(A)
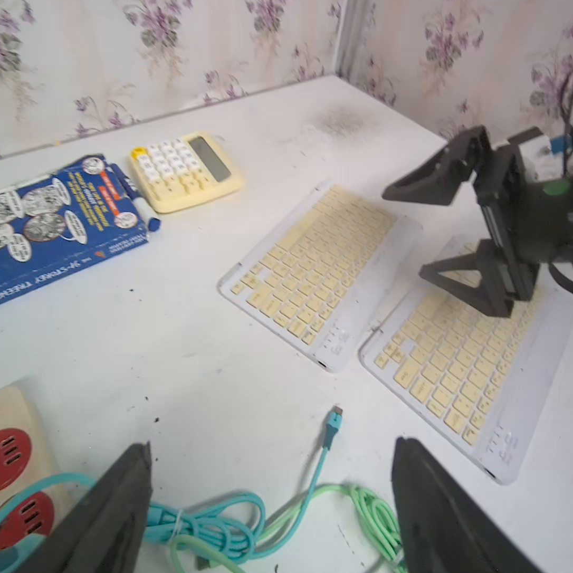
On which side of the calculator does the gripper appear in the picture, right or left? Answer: right
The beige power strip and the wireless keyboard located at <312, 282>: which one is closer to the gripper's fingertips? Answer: beige power strip
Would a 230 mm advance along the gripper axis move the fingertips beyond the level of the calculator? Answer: no
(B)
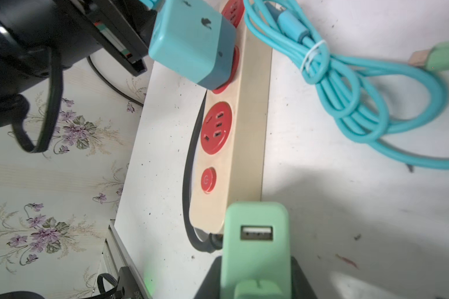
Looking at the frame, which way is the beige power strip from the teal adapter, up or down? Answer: down
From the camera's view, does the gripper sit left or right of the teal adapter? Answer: right
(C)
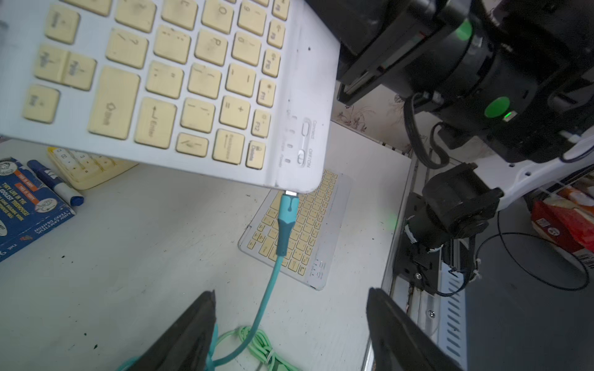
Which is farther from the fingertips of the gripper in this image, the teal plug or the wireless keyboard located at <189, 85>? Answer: wireless keyboard
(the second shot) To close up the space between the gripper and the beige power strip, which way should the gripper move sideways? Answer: left
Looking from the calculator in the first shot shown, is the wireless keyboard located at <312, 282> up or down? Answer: down
